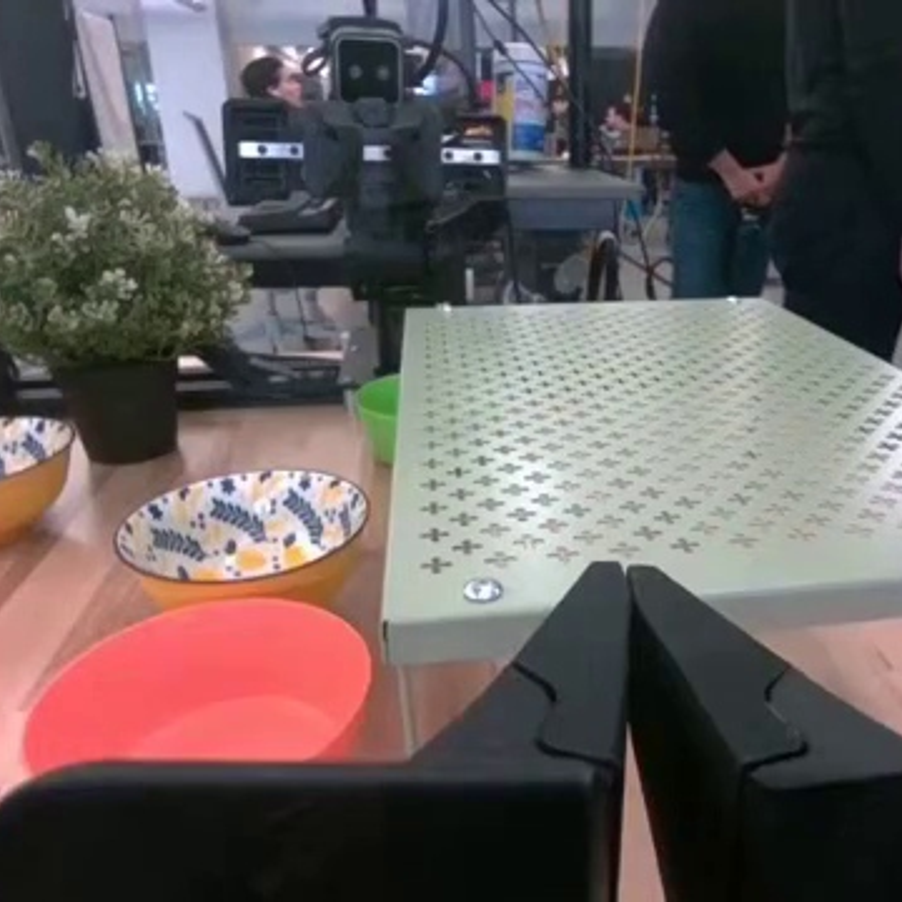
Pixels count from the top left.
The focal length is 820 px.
If I want the fingers aimed exactly at the orange bowl near (229,680), how do I shift them without going forward? No need to be exact. 145 mm to the left and 154 mm down
How far past the fingertips, in the pointing direction, is the mini bowl near (239,537)? No need to be exact. 312 mm
From the fingertips, how far forward (along the gripper axis) is the orange bowl near (229,680)? No need to be exact. 197 mm
am i left of the mini bowl near (239,537)
(yes/no) no
